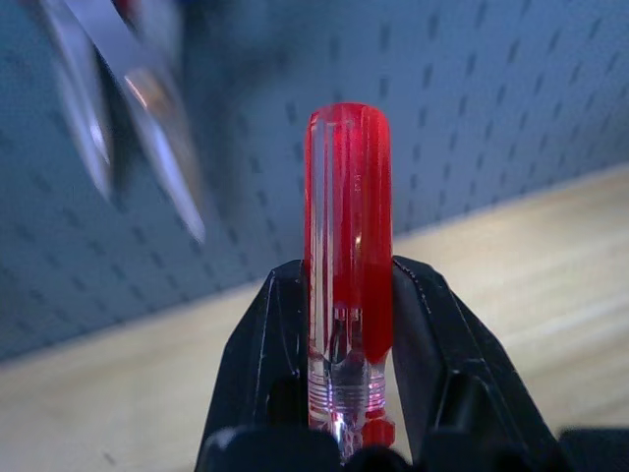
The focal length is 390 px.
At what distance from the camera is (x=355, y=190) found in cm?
9.7

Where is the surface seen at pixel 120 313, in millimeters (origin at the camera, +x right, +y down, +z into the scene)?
(-145, 56, 288)

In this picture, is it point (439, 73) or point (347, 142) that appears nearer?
point (347, 142)

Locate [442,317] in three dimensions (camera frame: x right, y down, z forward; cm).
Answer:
(2.5, 1.5, 7.5)

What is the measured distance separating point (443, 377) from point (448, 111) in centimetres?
22.2

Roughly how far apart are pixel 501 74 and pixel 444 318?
0.223 meters

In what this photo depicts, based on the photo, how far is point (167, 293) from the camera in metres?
0.282

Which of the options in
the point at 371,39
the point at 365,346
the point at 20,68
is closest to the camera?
the point at 365,346

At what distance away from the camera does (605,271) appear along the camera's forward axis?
0.845 feet

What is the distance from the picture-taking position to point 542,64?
24.4 cm

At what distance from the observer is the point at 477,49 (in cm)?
22.3

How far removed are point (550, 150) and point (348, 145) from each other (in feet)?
0.919

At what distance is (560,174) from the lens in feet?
1.084

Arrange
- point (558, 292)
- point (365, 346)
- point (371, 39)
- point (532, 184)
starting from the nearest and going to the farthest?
1. point (365, 346)
2. point (371, 39)
3. point (558, 292)
4. point (532, 184)

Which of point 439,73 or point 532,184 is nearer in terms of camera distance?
point 439,73

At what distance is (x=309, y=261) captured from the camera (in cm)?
10.4

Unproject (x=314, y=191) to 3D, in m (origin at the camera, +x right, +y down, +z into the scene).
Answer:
(0.000, -0.012, 0.102)

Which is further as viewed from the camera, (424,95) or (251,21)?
(424,95)

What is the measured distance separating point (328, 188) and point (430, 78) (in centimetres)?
16.5

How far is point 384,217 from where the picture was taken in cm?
10.0

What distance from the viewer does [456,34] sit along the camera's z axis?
0.693 ft

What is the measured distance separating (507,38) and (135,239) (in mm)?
256

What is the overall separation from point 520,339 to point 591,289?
0.063 m
